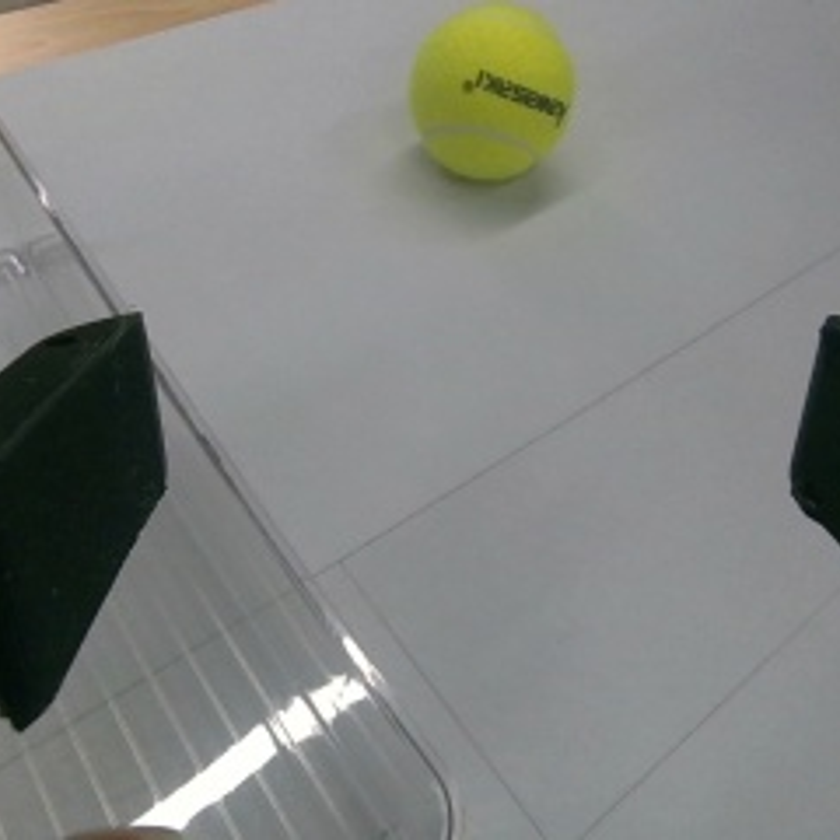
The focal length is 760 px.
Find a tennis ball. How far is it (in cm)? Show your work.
Pixel: (495, 68)
Edges: (411, 92), (572, 92)
Size in the image = 572 − 411 = 161 px
Actual size ≈ 6.2 cm
Depth = focal length × actual size ÷ size in the image = 760 × 6.2 ÷ 161 = 29.3 cm
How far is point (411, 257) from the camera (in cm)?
29.4
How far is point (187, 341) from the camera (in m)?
0.258
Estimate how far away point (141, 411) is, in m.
0.093
